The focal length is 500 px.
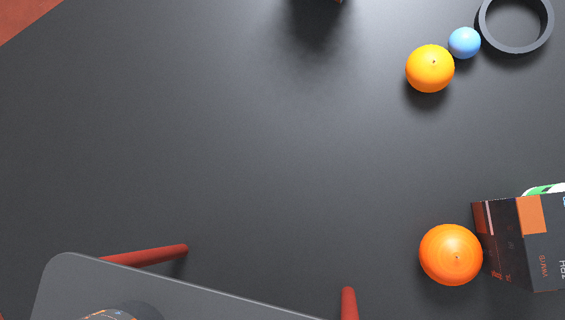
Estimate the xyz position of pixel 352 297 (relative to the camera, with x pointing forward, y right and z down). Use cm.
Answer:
(57.1, 8.0, 15.5)

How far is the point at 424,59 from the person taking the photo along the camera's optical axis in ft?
2.02

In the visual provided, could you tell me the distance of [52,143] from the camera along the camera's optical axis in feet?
2.36

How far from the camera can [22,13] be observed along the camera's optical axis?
4.853 ft

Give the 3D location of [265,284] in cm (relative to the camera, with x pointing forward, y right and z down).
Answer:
(66.1, -2.2, 16.3)

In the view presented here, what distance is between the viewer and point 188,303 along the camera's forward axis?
1.295ft

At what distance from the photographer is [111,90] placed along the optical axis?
2.352ft

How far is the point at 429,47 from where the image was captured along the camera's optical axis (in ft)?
2.04

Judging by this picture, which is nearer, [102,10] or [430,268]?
[430,268]

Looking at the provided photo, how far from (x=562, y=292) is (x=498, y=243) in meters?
0.15

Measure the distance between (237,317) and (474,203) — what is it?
1.196 feet

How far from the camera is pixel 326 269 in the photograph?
0.65m

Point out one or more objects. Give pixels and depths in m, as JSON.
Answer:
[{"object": "ball", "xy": [464, 43], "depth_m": 0.628}, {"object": "box", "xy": [523, 240], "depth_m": 0.469}]

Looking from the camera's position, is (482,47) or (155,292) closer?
(155,292)

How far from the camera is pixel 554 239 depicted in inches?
18.31

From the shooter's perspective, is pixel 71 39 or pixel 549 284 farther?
pixel 71 39

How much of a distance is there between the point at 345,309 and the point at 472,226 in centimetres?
23.8

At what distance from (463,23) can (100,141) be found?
1.712 ft
